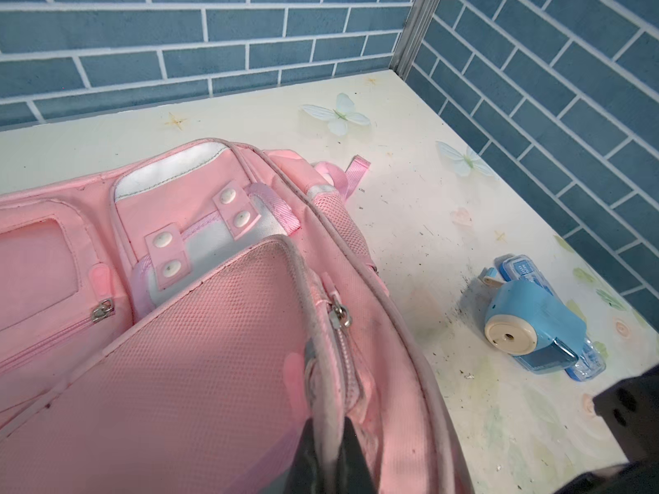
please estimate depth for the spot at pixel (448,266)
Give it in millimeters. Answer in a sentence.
The camera sees the spot at pixel (448,266) at a depth of 372 millimeters.
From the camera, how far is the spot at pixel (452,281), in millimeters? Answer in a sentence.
Measured from the camera, the spot at pixel (452,281) is 361 millimeters away.
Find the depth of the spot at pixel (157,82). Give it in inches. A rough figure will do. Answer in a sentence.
The spot at pixel (157,82) has a depth from the camera of 16 inches.
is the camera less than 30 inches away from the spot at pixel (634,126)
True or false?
true
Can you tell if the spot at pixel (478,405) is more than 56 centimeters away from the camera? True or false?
false
